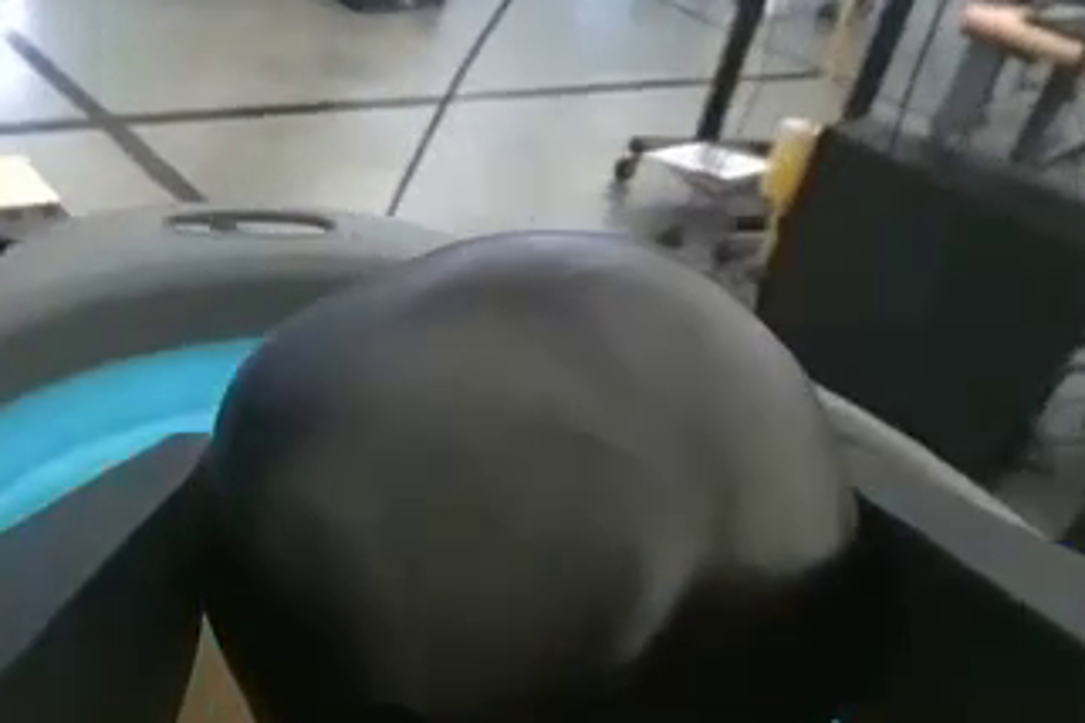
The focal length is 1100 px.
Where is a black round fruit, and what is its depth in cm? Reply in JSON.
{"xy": [522, 538], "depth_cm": 7.9}
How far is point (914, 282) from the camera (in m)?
2.154
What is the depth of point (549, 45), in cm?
419.9
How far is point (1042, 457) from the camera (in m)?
2.251
